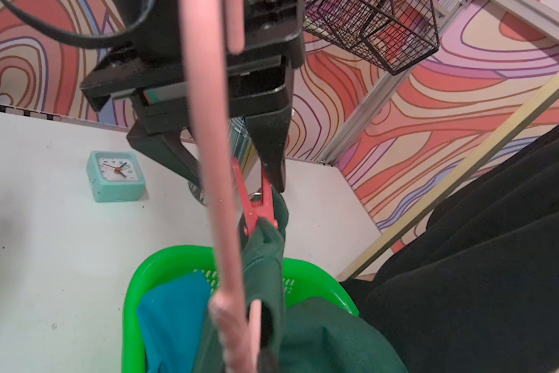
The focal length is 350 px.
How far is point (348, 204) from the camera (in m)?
0.787
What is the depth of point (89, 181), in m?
0.470
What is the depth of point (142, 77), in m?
0.162
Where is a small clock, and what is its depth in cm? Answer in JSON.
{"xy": [117, 176], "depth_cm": 46.7}
